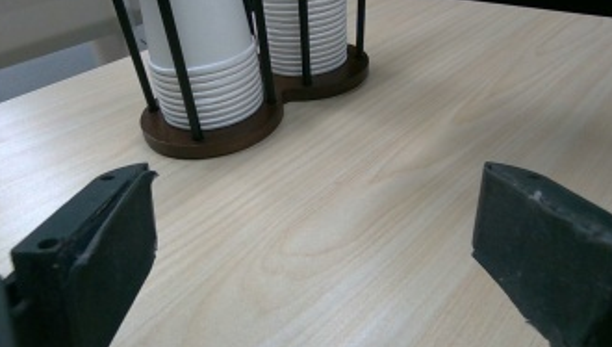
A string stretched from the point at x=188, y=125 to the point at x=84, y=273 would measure 21.8 cm.
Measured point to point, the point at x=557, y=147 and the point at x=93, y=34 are 146.1 cm apart.
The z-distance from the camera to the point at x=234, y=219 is 21.6 cm.
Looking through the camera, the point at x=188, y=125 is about 26.6 cm away.
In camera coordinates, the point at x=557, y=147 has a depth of 25.1 cm.
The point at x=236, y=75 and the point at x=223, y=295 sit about 14.1 cm from each other.
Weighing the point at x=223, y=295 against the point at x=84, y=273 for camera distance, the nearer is the point at x=84, y=273.
